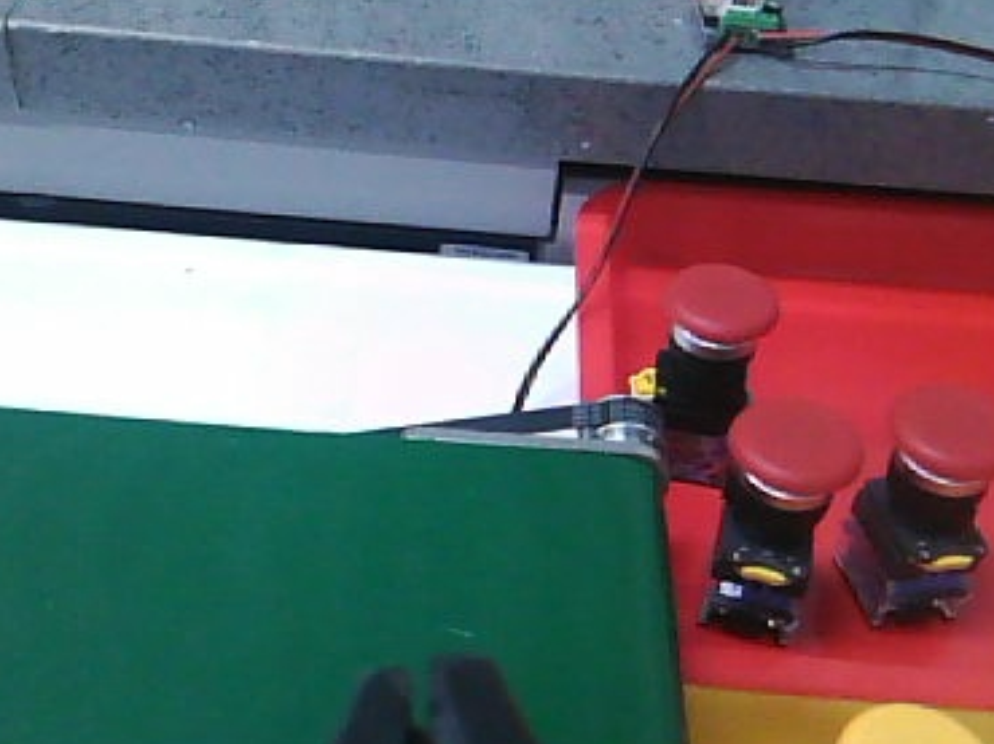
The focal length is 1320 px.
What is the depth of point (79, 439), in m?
0.38
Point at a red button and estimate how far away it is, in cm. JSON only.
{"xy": [793, 444], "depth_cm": 38.3}
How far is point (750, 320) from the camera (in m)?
0.43
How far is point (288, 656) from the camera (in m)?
0.33
